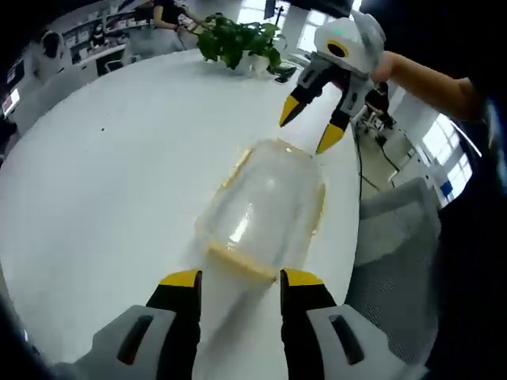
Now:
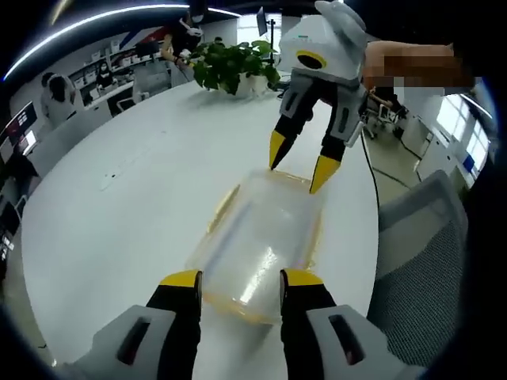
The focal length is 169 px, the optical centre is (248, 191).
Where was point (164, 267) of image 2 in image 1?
[158, 228]
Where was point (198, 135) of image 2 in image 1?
[196, 101]
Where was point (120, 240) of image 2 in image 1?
[107, 199]
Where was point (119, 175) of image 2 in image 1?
[109, 130]
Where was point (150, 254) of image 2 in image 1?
[143, 214]
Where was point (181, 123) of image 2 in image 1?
[178, 87]
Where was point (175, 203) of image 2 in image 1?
[171, 163]
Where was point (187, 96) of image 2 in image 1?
[184, 63]
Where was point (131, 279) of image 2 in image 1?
[120, 243]
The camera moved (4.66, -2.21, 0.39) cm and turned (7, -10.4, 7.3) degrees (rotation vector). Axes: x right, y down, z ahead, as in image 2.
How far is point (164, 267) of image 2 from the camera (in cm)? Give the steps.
In image 1: (158, 228)
Lens distortion: too large to triangulate
Depth ≈ 20.0 cm
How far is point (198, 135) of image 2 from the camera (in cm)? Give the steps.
In image 1: (196, 101)
Lens distortion: too large to triangulate
Depth ≈ 43.3 cm
